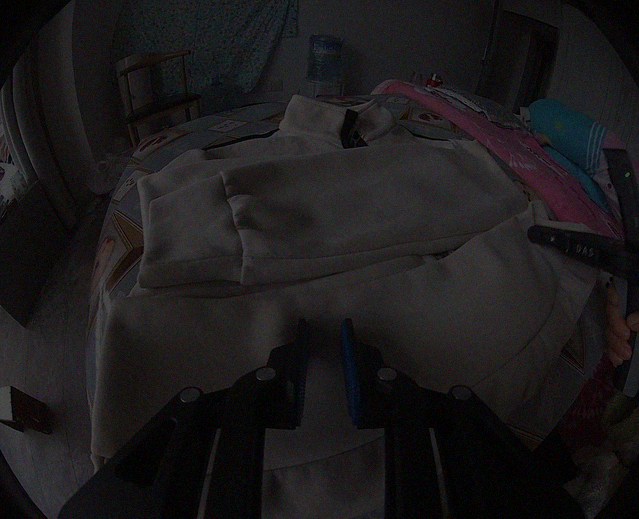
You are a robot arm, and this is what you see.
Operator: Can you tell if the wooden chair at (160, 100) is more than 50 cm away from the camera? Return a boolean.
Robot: true
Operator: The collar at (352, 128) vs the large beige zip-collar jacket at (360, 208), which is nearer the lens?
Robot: the large beige zip-collar jacket
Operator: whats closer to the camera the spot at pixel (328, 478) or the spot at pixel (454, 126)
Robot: the spot at pixel (328, 478)
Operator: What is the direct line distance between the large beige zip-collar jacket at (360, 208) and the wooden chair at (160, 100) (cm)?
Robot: 146.8 cm
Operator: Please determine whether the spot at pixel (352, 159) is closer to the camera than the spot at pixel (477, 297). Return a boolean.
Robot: false
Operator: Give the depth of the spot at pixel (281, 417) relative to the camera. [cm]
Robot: 6.5 cm
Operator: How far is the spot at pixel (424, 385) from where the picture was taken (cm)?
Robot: 11.2 cm
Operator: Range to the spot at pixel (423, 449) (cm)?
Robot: 4.5 cm
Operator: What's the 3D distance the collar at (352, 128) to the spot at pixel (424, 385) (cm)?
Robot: 31.5 cm
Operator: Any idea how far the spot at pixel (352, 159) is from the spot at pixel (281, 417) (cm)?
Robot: 24.8 cm
